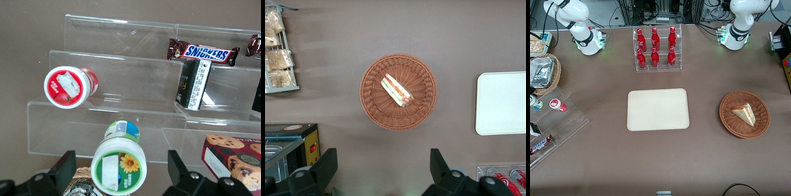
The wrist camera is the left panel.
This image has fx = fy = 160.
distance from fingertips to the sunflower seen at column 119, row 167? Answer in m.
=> 0.014 m from the fingertips.
